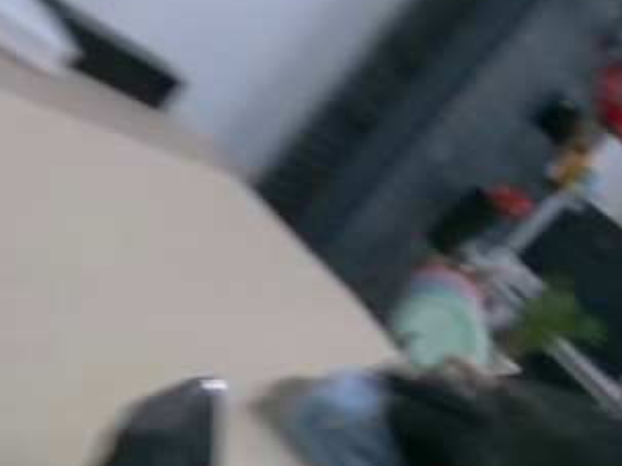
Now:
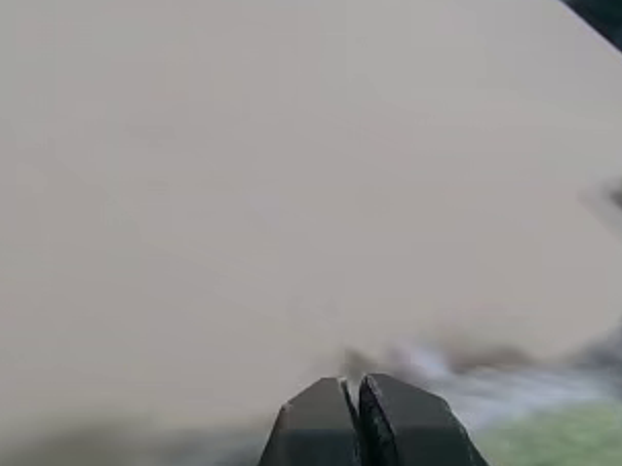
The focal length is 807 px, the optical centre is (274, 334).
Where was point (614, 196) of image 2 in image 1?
[256, 405]
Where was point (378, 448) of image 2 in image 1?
on the gripper
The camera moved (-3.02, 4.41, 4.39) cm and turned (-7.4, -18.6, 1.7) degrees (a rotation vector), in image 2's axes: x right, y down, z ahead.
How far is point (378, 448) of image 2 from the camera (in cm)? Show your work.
Same point in image 1: it moves with the camera, so can't triangulate
Estimated depth ≈ 7.8 cm
